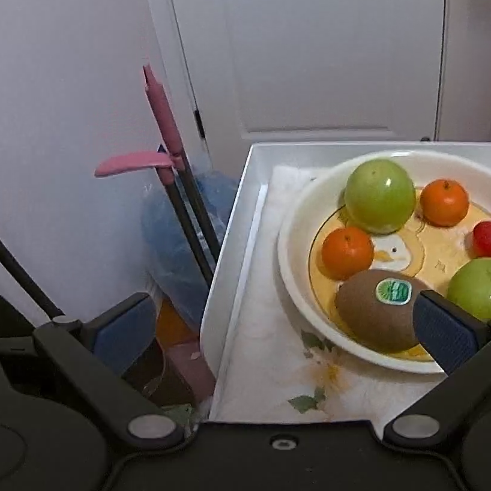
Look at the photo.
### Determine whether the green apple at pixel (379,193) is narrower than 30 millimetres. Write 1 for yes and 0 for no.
0

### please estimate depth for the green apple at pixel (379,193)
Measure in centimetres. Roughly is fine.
32 centimetres

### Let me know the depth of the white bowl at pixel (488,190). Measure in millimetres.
343 millimetres

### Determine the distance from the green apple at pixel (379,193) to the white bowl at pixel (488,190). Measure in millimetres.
103 millimetres

